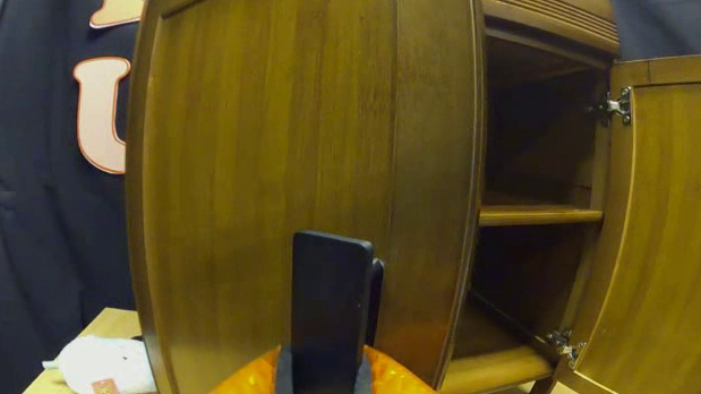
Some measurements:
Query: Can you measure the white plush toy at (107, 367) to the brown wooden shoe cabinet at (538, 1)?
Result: approximately 80.2 cm
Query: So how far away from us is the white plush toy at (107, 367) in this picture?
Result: approximately 39.3 cm
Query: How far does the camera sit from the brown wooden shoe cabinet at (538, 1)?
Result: approximately 32.4 cm
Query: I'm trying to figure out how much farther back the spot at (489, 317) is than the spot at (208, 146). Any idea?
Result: approximately 39.7 cm
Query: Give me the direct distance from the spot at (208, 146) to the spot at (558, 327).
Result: approximately 55.8 cm
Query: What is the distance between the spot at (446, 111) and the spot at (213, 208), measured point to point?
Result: approximately 17.0 cm
